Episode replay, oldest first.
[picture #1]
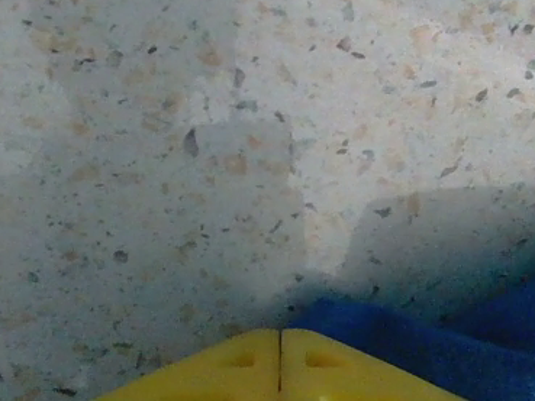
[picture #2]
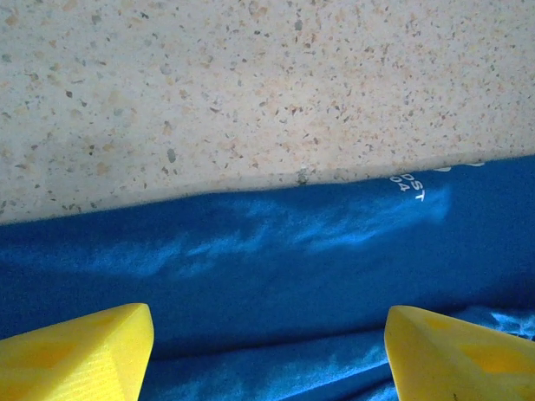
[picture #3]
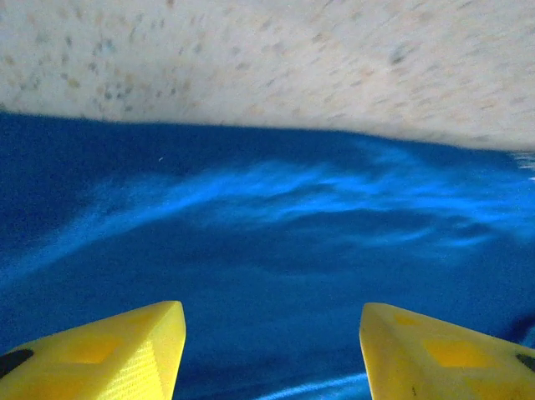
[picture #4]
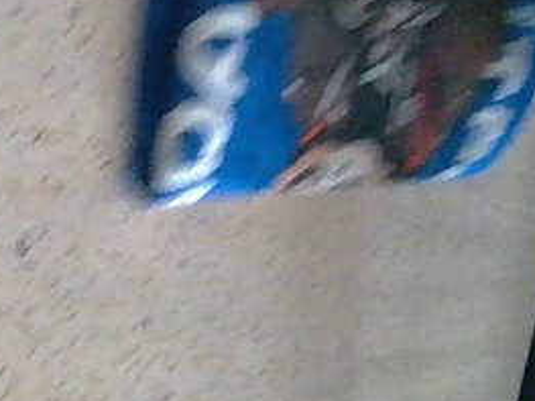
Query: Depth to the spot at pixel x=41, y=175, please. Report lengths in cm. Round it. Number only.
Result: 23
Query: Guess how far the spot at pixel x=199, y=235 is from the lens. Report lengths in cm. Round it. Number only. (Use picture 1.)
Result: 9
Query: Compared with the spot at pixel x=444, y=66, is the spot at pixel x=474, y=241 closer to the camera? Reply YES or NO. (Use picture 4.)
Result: NO
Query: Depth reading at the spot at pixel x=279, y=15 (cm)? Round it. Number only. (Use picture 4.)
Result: 27
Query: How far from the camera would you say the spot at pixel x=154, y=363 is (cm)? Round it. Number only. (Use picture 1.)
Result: 10
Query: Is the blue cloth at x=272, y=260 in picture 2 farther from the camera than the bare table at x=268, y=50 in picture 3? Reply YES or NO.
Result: YES
